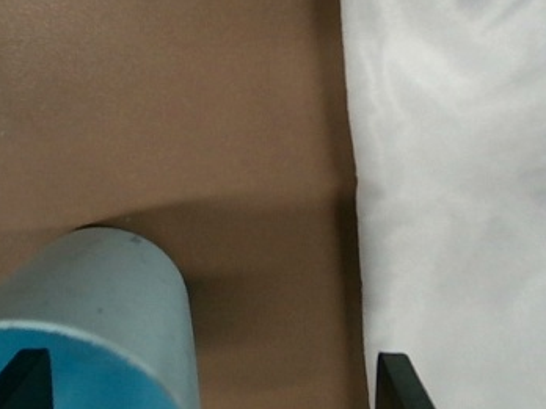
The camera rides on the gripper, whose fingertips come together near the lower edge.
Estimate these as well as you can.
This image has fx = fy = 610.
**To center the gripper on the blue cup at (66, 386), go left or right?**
Should be left.

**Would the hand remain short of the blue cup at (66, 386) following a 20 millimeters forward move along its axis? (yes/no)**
Yes.

